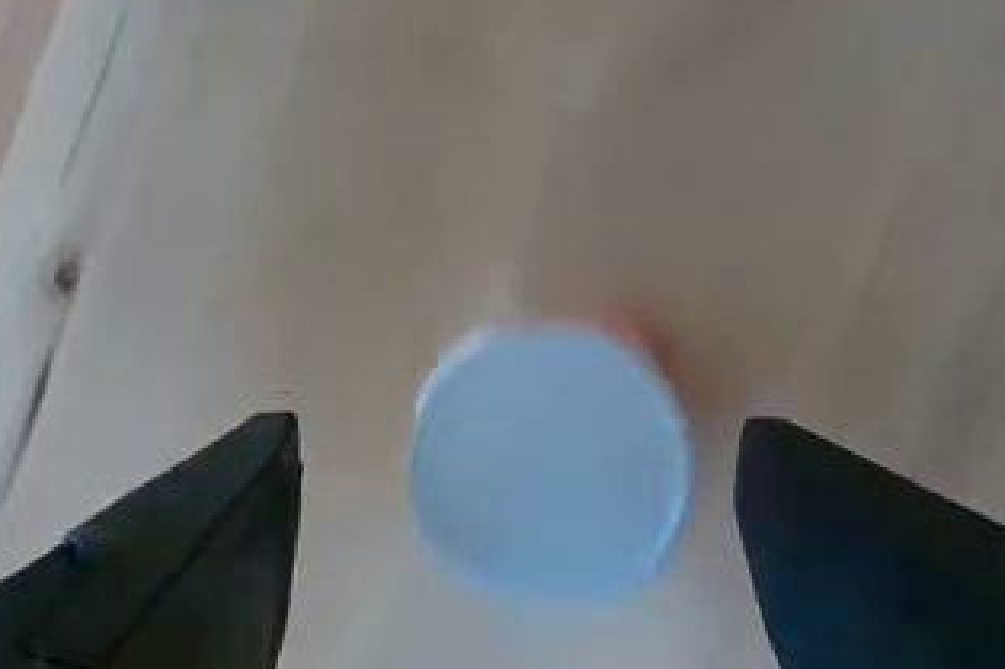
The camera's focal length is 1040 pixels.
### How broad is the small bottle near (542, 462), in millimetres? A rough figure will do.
25

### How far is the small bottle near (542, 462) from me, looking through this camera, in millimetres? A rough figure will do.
93

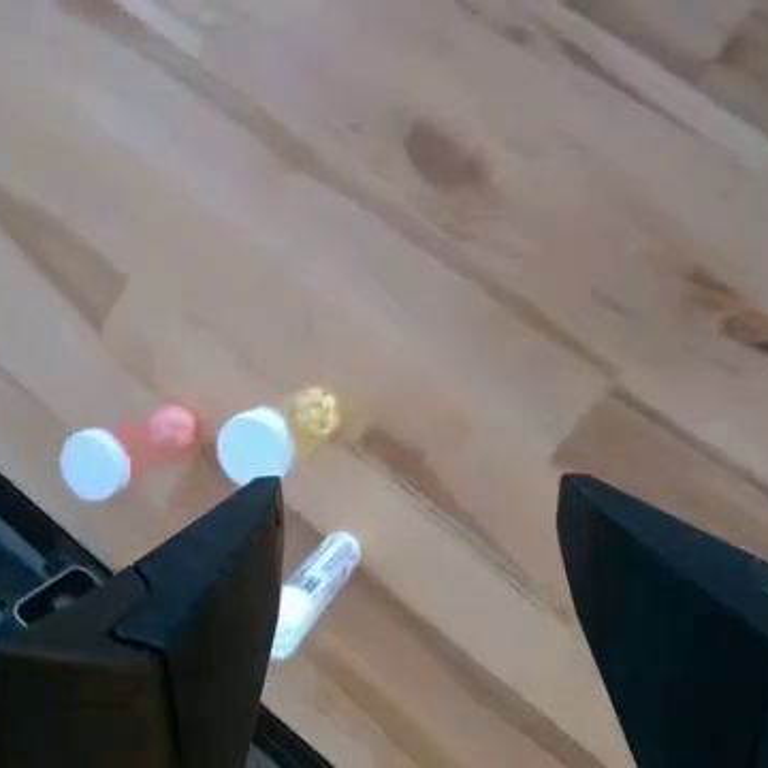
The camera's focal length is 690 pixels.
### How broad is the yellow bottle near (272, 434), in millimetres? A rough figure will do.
22

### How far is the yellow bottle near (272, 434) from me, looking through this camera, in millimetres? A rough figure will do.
231

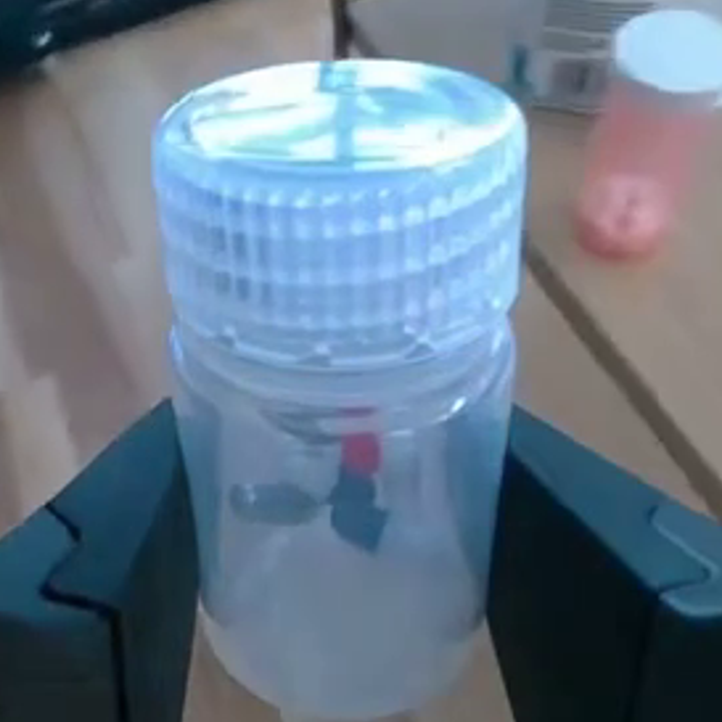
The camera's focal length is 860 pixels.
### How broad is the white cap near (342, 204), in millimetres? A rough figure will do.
33

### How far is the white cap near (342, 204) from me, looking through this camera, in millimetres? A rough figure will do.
71

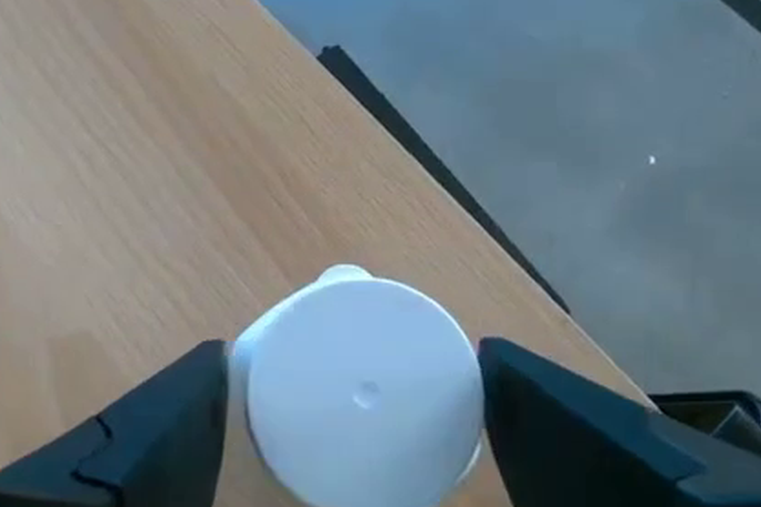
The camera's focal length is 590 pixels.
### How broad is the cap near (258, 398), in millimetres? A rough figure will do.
38

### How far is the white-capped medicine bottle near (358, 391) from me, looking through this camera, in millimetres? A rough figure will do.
93

